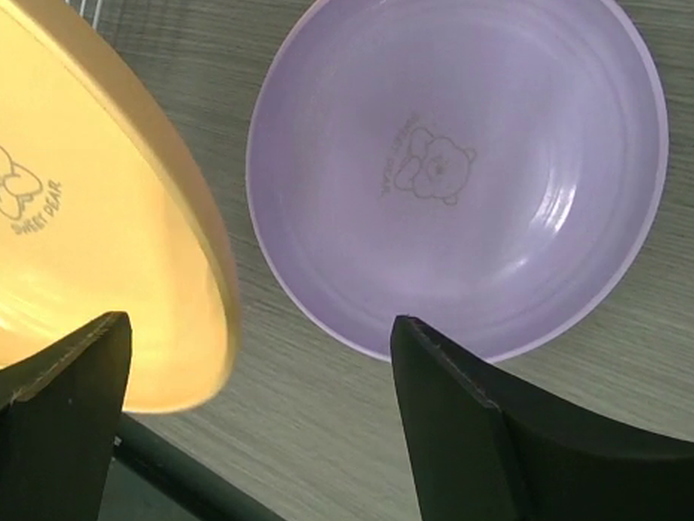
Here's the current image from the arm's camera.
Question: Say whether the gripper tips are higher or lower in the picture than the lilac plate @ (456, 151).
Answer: Lower.

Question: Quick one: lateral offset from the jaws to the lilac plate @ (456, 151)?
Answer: Right: 0.097 m.

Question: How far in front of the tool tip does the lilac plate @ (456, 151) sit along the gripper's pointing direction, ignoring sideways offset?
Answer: About 0.148 m.

